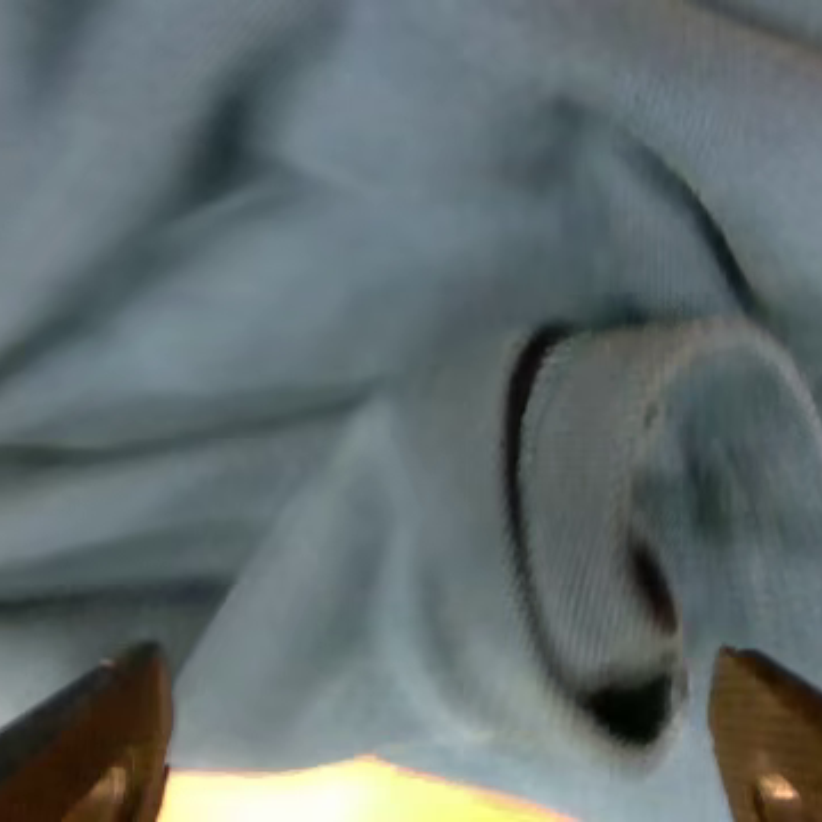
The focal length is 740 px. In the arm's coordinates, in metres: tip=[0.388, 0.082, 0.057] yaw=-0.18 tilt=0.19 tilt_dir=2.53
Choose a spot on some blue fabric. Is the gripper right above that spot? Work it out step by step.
Blue fabric: pixel (450, 355)
Where the gripper would land: (500, 515)
Offset right in the image: about -0.013 m
Offset up in the image: about 0.024 m
Image right, in the arm's axes = (cos(yaw), sin(yaw)) = (cos(-0.18), sin(-0.18)) = (0.984, -0.179)
Image up, in the arm's axes = (-sin(yaw), cos(yaw)) = (0.179, 0.984)
Move = offset right * image right + offset up * image up = -0.013 * (0.984, -0.179) + 0.024 * (0.179, 0.984) = (-0.008, 0.026) m
Goal = tip + move = (0.388, 0.082) + (-0.008, 0.026) = (0.380, 0.108) m
Length of the move = sqrt((-0.008)^2 + 0.026^2) = 0.027 m
Lined up (within 0.02 m)? 0.027 >= 0.02, so no
